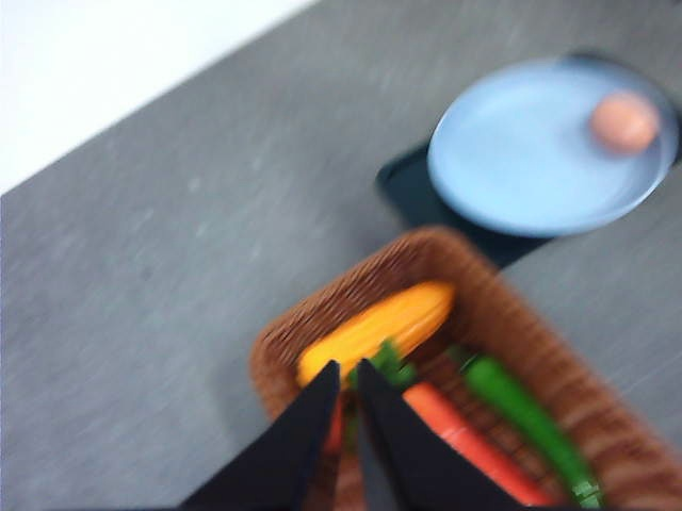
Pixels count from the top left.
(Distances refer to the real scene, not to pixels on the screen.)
From the point at (43, 194) to the point at (122, 165) it is 123 mm.
From the point at (19, 475) to the point at (130, 298) it is 194 mm.
From the point at (156, 187) to the point at (255, 416) it is 336 mm.
Checking the point at (122, 165) against the point at (19, 475), the one with less depth is the point at (19, 475).
